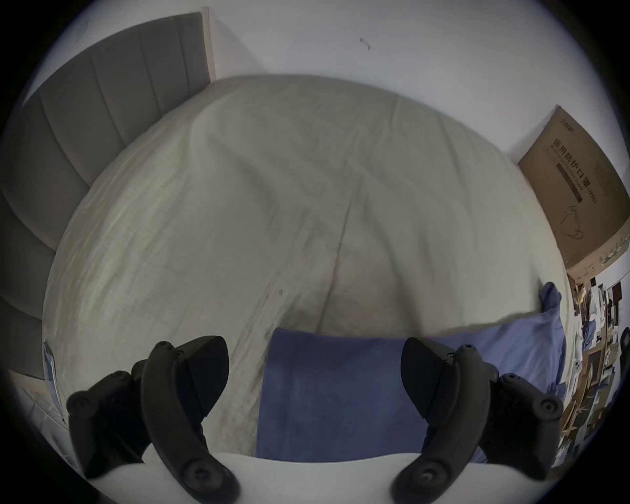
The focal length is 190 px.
In this picture, how far from the camera is the surface at (434, 194) (inches)? A rough figure will do. Tell me briefly. -> About 9 inches from the camera.
distance from camera to the surface at (303, 336) (inches)? A rough figure will do. Tell me briefly. -> Depth: 5 inches.
Depth estimate for the surface at (446, 253), please. (in inches) A rough figure will do. Tell me briefly. -> 7 inches or so.
Report the point-to-point distance between the surface at (186, 241) and the surface at (303, 336). (in inches) A rough figure will do. Tell me briefly. -> Roughly 6 inches in a straight line.
Measure the surface at (434, 194) to the surface at (371, 321), straight line. (in inches) A rough figure will do. Tell me briefly. -> It's about 8 inches.
What's the camera depth reading for the surface at (186, 241) (inches)? A rough figure will do. Tell me briefly. -> The depth is 6 inches.
